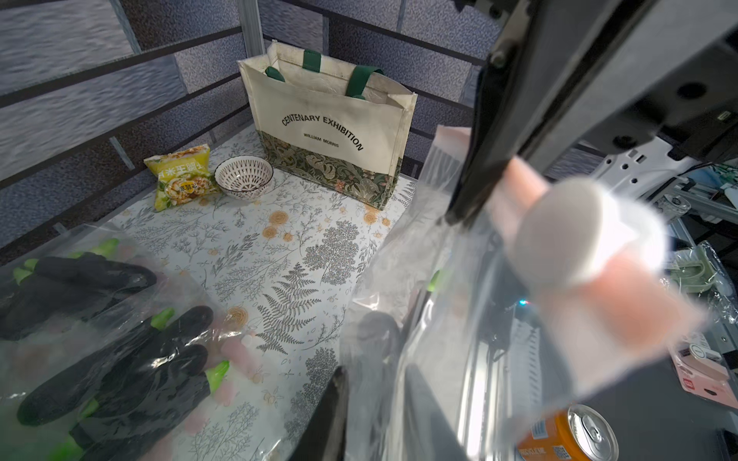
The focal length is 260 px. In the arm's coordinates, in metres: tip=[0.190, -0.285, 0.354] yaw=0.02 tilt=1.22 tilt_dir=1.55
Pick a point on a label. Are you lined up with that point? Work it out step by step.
Label: pixel (539, 431)
Where the gripper would land, going straight down: (343, 453)
Gap right in the image ≈ 0.244 m
Gap up in the image ≈ 0.018 m
Image right, in the arm's axes = (cos(yaw), sin(yaw)) = (cos(0.02), sin(0.02)) = (1.000, 0.020)
Image up, in the arm's axes = (-sin(yaw), cos(yaw)) = (-0.020, 1.000)
Move = gap right × image right + gap up × image up = 0.244 × (1.000, 0.020) + 0.018 × (-0.020, 1.000) = (0.244, 0.023) m
Target = tip + move = (0.190, -0.285) + (0.244, 0.023) = (0.434, -0.262) m
Distance to move = √(0.244² + 0.023²) = 0.245 m
Lined up (within 0.02 m)? 0.245 ≥ 0.02, so no
